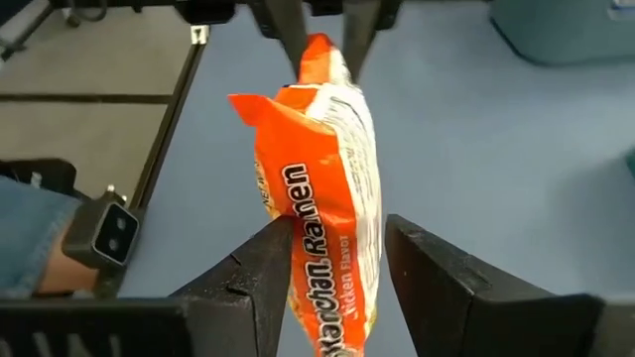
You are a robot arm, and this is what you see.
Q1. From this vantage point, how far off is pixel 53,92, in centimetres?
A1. ~160.9 centimetres

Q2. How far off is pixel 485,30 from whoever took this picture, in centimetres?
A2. ~47.8 centimetres

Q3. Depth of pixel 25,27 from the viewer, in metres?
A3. ~1.969 metres

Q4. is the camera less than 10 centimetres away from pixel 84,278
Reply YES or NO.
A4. NO

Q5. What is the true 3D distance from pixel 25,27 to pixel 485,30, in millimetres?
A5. ~2614 millimetres

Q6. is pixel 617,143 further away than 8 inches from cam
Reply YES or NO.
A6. YES

